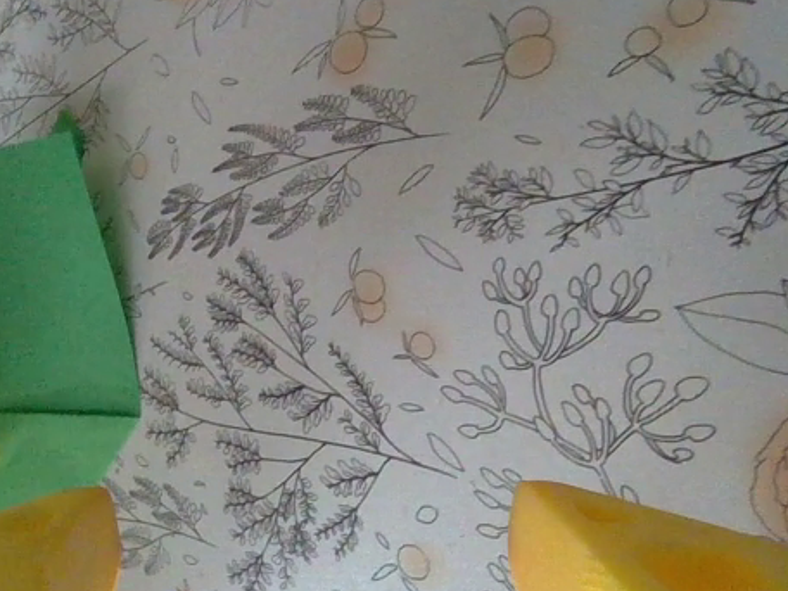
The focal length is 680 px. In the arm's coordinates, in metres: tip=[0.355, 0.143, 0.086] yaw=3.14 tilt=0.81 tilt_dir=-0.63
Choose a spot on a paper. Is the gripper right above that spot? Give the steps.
Paper: at (16, 296)
Going straight down, the gripper lands at: (522, 418)
Error right in the picture ~ -0.171 m
Error up in the picture ~ 0.025 m
Picture right, in the arm's axes = (cos(yaw), sin(yaw)) = (cos(3.14), sin(3.14)) = (-1.000, 0.002)
Picture up, in the arm's axes = (-sin(yaw), cos(yaw)) = (-0.002, -1.000)
Move = error right * picture right + error up * picture up = -0.171 * (-1.000, 0.002) + 0.025 * (-0.002, -1.000) = (0.171, -0.025) m
Goal = tip + move = (0.355, 0.143) + (0.171, -0.025) = (0.526, 0.118) m
Distance to move = sqrt(0.171**2 + (-0.025)**2) = 0.173 m
Lined up (within 0.02 m)? 0.173 >= 0.02, so no
